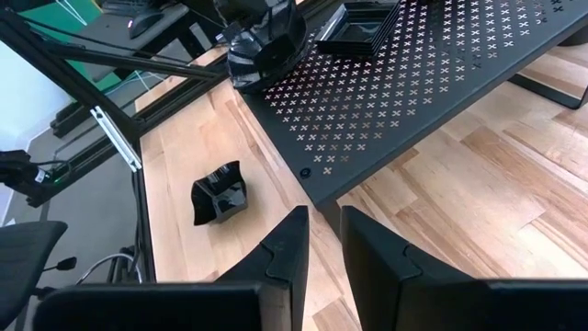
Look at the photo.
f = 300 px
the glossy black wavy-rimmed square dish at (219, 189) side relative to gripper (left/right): left
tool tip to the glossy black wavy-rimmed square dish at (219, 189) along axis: 31.2 centimetres
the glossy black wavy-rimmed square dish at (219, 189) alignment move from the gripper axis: 13.2 centimetres to the left and 13.5 centimetres down
